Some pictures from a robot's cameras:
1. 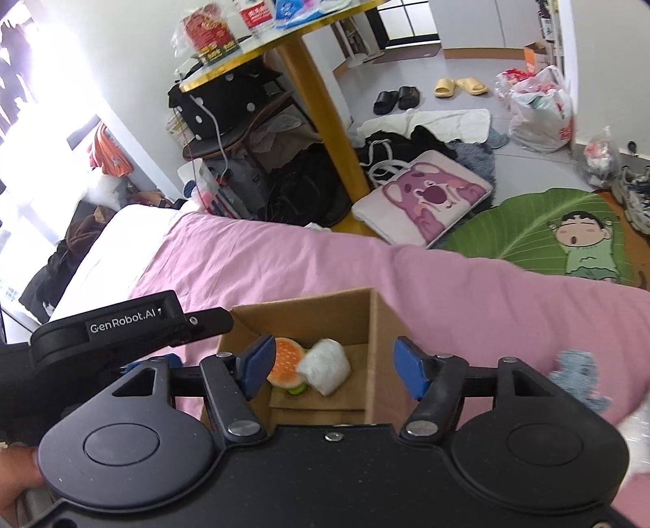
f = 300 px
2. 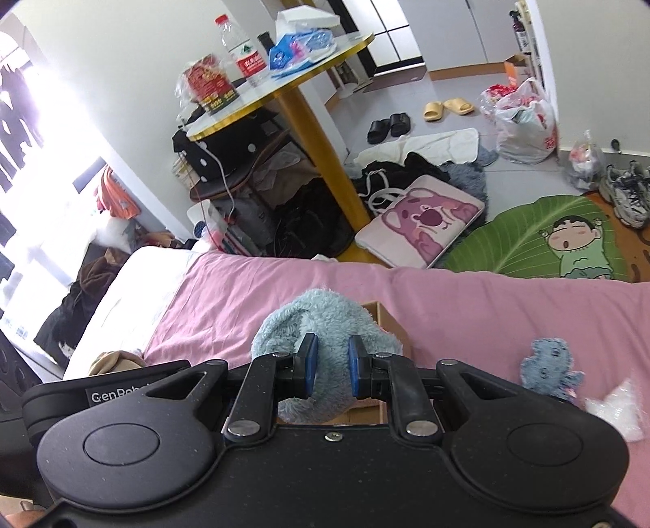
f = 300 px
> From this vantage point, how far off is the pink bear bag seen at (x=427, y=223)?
About 0.921 m.
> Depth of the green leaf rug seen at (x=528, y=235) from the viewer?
About 0.817 m.
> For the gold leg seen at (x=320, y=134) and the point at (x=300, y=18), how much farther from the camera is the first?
About 0.360 m.
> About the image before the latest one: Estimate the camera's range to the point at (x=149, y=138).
About 1.057 m.
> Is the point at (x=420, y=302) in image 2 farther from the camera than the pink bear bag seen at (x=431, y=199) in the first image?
No.
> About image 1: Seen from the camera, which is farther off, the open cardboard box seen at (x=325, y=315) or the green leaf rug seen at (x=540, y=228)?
The green leaf rug.
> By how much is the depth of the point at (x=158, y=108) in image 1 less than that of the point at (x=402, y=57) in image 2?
1.182 m.
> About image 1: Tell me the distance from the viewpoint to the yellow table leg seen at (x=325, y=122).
About 0.763 m.
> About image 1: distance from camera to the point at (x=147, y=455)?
About 0.041 m.
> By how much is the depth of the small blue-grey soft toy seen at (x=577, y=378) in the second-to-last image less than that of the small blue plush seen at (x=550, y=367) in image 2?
0.045 m.
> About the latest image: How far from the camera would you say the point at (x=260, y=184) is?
About 1.385 m.
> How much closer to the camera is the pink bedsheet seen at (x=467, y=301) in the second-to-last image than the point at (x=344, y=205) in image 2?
0.714 m.
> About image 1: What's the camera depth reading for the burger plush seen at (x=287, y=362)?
About 0.284 m.
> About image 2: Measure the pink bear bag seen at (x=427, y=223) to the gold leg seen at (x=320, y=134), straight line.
About 0.426 m.
